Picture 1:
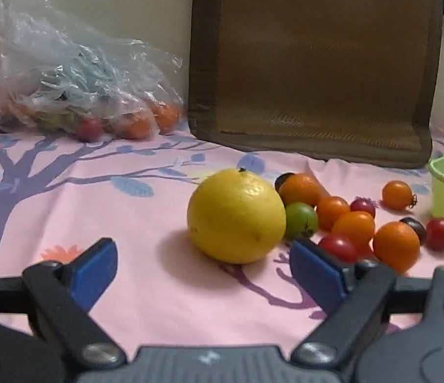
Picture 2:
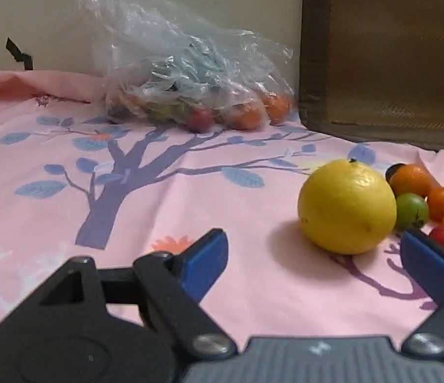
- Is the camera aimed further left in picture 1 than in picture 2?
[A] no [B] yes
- A
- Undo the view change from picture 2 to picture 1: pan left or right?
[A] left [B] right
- A
